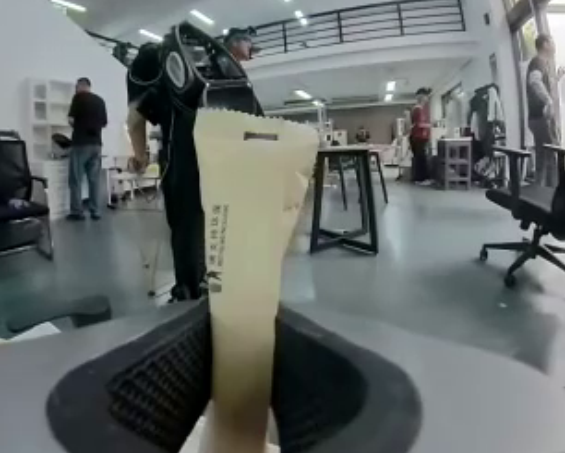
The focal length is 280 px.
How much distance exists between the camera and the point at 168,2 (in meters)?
5.50

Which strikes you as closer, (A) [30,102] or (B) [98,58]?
(A) [30,102]

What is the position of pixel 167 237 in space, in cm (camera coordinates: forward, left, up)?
(243.7, 104.6, -12.8)

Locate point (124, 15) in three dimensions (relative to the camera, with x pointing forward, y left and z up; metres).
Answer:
(5.849, 4.612, 6.091)

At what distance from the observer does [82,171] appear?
9.376ft

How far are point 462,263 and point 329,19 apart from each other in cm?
556.1

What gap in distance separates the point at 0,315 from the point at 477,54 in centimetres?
694.1

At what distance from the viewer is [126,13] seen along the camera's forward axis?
5812 mm

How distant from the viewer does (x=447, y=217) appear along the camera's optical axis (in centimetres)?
263.3

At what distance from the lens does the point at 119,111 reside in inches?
153.76

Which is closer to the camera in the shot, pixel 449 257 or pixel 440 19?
pixel 449 257

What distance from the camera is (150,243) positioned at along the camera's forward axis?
2.26 m

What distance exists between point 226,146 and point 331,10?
6.58m

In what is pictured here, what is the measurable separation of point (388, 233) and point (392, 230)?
12.6cm

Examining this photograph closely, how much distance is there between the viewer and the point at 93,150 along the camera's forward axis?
2.86 m

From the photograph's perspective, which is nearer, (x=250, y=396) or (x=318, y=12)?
(x=250, y=396)

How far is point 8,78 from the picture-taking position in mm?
2070
